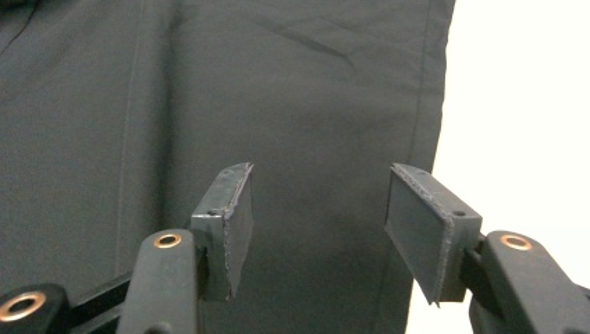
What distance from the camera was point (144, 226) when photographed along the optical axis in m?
0.134

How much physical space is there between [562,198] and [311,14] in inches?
7.22

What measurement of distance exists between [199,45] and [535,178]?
0.206 m

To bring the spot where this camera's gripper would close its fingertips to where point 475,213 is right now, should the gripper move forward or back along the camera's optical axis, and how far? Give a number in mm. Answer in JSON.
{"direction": "back", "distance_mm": 42}

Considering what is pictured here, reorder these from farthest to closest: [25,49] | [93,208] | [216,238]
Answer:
[25,49]
[93,208]
[216,238]

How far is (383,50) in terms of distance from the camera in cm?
19.7

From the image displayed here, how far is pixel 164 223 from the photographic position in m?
0.139

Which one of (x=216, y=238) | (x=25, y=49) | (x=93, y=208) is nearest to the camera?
(x=216, y=238)

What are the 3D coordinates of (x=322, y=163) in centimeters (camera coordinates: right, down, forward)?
(1.4, -0.2, 15.3)

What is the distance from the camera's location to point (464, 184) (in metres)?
0.151

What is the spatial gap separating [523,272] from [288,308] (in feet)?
0.282

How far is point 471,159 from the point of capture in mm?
159

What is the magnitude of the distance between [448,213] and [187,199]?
0.114 meters

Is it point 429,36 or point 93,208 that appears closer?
point 93,208

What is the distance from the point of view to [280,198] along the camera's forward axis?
14.3cm

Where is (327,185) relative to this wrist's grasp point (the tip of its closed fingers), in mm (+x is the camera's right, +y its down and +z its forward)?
(7, 3, 35)

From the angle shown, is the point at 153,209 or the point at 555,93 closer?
the point at 153,209

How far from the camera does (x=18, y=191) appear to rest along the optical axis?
0.140 m

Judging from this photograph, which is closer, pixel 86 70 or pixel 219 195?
pixel 219 195

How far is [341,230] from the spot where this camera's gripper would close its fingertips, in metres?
0.035

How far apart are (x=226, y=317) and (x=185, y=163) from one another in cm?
7.5

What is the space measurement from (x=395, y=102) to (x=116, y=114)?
0.514ft

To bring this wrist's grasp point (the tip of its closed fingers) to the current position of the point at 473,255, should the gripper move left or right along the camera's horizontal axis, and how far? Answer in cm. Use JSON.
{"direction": "right", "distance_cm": 3.2}

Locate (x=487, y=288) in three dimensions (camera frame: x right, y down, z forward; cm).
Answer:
(4.0, 2.5, 6.2)

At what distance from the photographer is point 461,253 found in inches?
2.79

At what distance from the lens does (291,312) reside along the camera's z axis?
0.119 m

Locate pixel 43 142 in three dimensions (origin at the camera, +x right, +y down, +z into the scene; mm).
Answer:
(-128, -12, 153)
